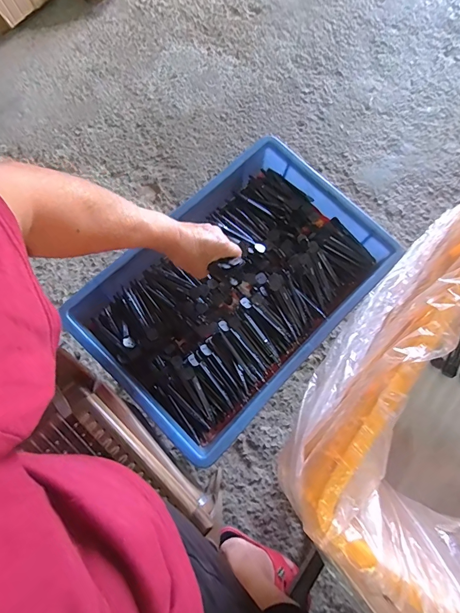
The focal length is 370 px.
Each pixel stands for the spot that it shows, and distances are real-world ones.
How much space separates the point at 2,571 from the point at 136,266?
429mm

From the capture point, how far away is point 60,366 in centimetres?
44.9

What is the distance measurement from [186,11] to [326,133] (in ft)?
1.95

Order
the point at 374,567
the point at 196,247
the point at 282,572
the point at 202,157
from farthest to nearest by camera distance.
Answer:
1. the point at 202,157
2. the point at 282,572
3. the point at 196,247
4. the point at 374,567

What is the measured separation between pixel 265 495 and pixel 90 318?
548mm

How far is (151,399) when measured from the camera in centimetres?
48.8

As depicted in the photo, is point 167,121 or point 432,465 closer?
point 432,465

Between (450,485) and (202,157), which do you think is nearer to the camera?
(450,485)

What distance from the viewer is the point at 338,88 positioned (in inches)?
42.21

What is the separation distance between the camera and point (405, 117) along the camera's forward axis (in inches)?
41.44

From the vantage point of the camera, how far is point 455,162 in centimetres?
101.4

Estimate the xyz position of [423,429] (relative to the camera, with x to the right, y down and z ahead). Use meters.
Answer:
(0.253, 0.162, 0.482)

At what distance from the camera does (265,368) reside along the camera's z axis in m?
0.55

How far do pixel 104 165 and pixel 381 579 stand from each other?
1.05m

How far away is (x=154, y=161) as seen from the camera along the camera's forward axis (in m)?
1.02

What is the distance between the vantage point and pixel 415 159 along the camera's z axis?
1.02 meters

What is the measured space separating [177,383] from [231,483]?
39.7cm

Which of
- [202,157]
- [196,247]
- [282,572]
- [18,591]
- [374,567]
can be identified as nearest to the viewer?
[18,591]

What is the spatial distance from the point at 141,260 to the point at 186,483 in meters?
0.31

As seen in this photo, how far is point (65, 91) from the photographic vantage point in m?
1.06

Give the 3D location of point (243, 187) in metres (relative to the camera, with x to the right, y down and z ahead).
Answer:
(0.023, -0.203, 0.625)

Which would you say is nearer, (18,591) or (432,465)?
(18,591)

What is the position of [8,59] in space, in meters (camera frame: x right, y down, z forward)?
(-0.654, -0.729, 1.085)
